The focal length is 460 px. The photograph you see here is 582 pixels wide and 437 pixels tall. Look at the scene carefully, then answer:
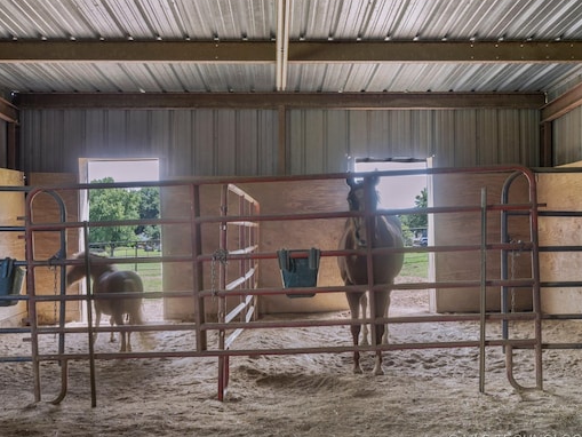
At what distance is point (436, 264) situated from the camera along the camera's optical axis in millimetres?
7924

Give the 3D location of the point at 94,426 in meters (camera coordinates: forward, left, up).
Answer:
(2.97, 1.26, -1.33)

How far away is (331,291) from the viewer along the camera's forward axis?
3401mm

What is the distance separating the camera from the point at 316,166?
826 centimetres

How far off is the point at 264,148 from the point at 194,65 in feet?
6.46

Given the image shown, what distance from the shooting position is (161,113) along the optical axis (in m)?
8.18

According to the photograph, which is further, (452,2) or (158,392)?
(452,2)

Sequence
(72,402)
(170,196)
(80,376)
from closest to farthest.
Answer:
(72,402), (80,376), (170,196)

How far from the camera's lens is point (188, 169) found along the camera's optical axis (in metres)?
8.16

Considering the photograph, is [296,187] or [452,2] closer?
[452,2]

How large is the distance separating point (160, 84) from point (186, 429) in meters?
6.13

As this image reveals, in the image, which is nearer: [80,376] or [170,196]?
[80,376]

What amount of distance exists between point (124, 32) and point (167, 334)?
405 cm

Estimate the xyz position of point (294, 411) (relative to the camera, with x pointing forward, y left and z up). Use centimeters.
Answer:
(316, -2, -131)

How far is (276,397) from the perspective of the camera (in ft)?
11.6

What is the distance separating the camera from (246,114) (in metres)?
8.23

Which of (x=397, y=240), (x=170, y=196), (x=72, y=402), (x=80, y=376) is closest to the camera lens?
(x=72, y=402)

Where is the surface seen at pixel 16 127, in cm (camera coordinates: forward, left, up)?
(797, 477, 158)

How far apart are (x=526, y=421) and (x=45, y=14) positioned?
604cm

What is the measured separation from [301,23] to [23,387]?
4.85m

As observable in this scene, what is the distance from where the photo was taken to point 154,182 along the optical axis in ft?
11.6

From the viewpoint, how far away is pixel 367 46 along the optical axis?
6.12 m

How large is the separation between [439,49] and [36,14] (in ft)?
16.4
